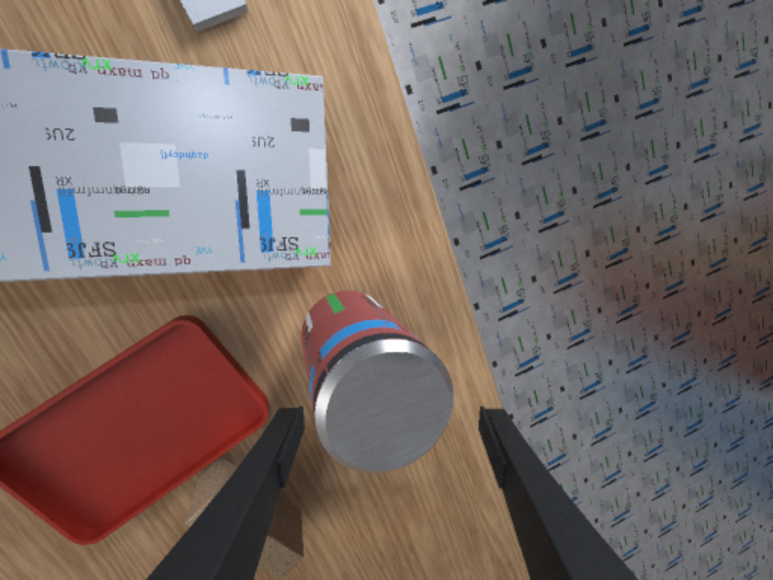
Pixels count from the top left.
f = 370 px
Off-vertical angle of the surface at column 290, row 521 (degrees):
0°
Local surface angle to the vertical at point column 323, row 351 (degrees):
0°
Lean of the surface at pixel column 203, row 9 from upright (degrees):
89°
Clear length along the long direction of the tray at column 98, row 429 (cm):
14 centimeters
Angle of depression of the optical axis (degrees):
71°
